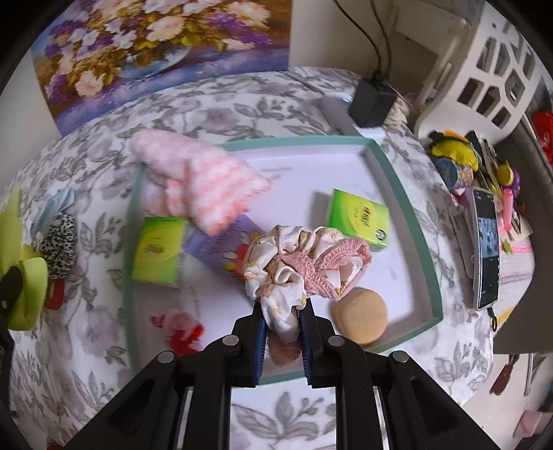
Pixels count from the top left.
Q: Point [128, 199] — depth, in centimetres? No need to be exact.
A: 21
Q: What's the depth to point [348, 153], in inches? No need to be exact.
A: 10
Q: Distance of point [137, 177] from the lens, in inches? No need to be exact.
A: 7
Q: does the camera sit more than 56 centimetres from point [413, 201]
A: nope
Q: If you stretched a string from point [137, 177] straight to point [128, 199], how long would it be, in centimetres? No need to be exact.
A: 4
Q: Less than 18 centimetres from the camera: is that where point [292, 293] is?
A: yep
